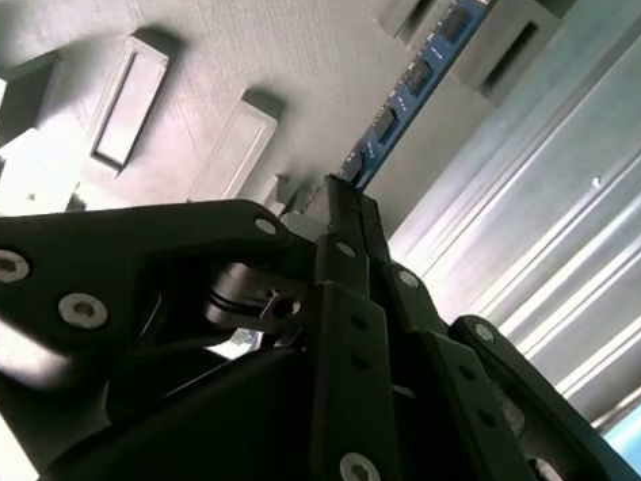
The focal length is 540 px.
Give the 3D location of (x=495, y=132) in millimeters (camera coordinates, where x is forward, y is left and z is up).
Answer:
(233, -75, 46)

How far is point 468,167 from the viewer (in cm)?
24.1

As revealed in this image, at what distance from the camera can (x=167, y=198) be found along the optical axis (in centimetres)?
24.3

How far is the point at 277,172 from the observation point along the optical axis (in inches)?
9.30

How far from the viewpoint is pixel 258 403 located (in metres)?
0.078

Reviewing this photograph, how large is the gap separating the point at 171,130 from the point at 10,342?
17.2 centimetres

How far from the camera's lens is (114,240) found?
0.292 feet

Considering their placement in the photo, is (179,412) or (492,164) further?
(492,164)

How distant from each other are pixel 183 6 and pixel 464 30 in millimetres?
108

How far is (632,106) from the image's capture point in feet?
0.748

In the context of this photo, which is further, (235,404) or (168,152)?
(168,152)

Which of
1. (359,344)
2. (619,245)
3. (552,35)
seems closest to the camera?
(359,344)

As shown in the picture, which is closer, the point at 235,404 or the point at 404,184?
the point at 235,404

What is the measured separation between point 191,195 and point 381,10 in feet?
0.354

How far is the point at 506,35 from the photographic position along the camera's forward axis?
0.186m

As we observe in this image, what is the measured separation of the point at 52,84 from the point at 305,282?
0.165 m

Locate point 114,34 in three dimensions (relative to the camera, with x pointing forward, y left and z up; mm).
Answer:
(207, 80, 80)

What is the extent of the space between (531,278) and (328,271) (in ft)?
0.627

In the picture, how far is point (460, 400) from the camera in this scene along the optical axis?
0.288ft

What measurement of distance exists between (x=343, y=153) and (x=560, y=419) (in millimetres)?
150

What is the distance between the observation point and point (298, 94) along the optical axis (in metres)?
0.219

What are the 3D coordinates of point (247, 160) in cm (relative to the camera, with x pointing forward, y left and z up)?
(22.2, 3.0, 3.3)

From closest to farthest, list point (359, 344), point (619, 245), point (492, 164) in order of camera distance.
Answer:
point (359, 344)
point (492, 164)
point (619, 245)
